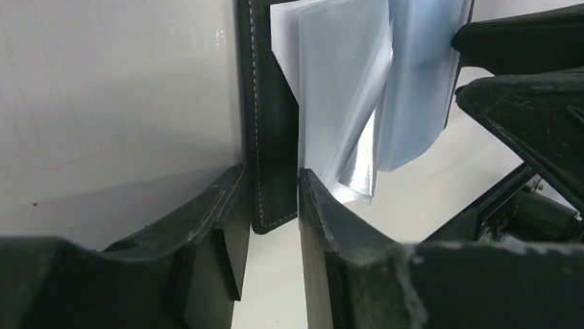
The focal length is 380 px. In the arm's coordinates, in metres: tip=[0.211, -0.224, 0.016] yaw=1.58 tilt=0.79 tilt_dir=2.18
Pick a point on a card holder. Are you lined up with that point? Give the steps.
Card holder: at (273, 97)
Spot straight below the gripper: (266, 167)
Offset right in the picture ~ 0.004 m
Offset up in the picture ~ 0.030 m
Picture right, in the arm's axes = (cos(yaw), sin(yaw)) = (cos(1.58), sin(1.58)) = (-0.009, 1.000)
Picture up, in the arm's axes = (-sin(yaw), cos(yaw)) = (-1.000, -0.009)
Move = offset right * picture right + offset up * picture up = 0.004 * (-0.009, 1.000) + 0.030 * (-1.000, -0.009) = (-0.030, 0.004) m
New position = tip + move = (0.211, -0.224) + (-0.030, 0.004) = (0.181, -0.220) m
Distance to move = sqrt((-0.030)**2 + 0.004**2) = 0.030 m
Lined up (within 0.02 m)? 0.030 >= 0.02, so no
